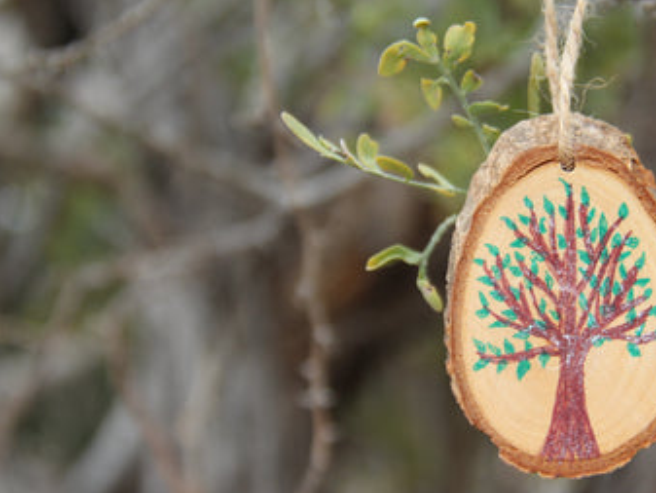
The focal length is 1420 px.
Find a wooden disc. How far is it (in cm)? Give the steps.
Location: (571, 303)
Edges: (551, 115), (583, 474)
Span in the image = √((583 − 551)² + (474 − 115)²) = 360 px
True span ≈ 6.9 cm
Depth = focal length × true span ÷ span in the image = 1420 × 6.9 ÷ 360 = 27.2 cm
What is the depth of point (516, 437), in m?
0.272
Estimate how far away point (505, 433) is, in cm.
27.2
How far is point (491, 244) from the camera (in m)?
0.267
